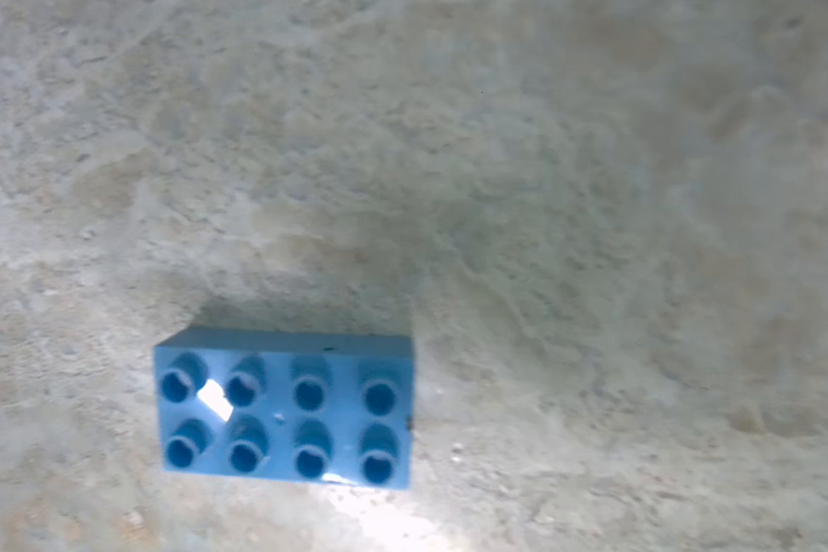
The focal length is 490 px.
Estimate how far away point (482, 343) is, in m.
0.13
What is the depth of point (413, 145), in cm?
11.9
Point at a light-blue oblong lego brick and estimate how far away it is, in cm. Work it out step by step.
Location: (285, 407)
Endpoints: (157, 403), (412, 413)
Apparent span = √((412 - 157)² + (413 - 403)²) = 255 px
True span ≈ 6.2 cm
Depth = focal length · true span / apparent span = 490 · 6.2 / 255 = 11.9 cm
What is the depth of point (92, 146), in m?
0.13
